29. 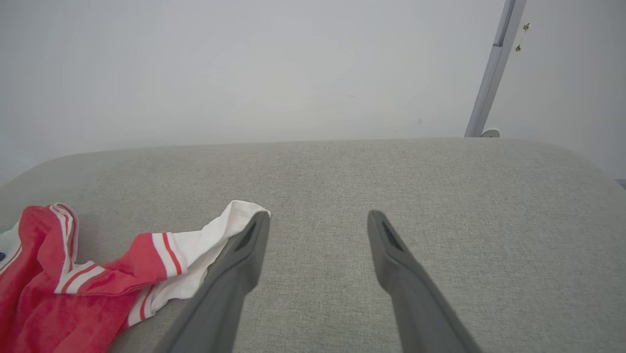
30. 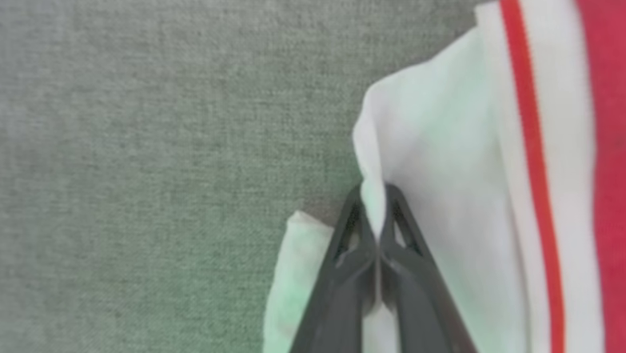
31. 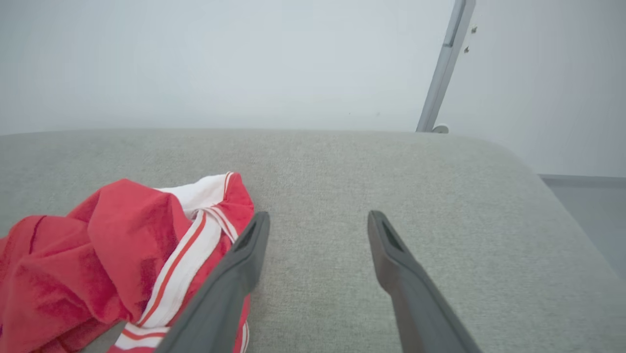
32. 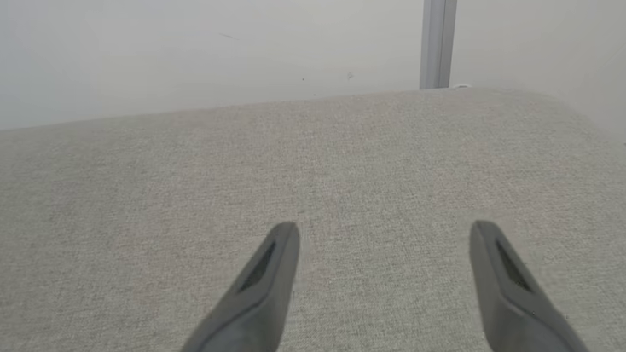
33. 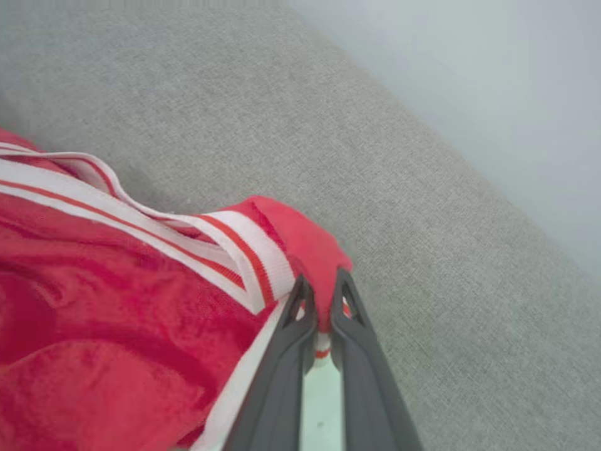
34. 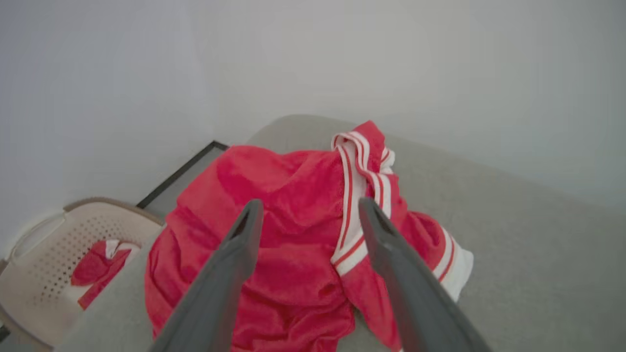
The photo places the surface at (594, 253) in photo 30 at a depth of 85 millimeters.
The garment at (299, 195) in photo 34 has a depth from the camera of 240 millimeters.
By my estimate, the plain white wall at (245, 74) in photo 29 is 515 millimeters from the camera.
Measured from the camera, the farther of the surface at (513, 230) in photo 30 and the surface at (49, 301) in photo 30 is the surface at (49, 301) in photo 30.
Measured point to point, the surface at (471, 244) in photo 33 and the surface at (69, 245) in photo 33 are 247 millimeters apart.
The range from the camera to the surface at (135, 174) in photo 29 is 385 millimeters.
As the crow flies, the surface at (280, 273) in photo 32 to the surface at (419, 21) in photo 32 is 545 millimeters.
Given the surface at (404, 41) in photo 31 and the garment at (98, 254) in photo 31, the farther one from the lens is the surface at (404, 41) in photo 31.
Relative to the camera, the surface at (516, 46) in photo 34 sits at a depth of 366 millimeters.
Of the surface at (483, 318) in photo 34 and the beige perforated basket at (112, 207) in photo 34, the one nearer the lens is the surface at (483, 318) in photo 34.
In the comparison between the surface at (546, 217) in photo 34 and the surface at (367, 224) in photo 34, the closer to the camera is the surface at (367, 224) in photo 34.
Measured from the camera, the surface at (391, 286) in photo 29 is 82 millimeters away.
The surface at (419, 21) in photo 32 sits 561 millimeters from the camera.
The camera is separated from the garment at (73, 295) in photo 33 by 151 millimeters.
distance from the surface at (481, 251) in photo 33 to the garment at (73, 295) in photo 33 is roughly 251 millimeters
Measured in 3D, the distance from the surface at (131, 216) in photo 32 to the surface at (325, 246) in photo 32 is 122 millimeters.
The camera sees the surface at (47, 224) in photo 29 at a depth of 260 millimeters.
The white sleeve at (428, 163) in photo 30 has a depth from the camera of 95 millimeters.
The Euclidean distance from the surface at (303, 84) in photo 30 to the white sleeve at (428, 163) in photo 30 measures 36 millimeters.
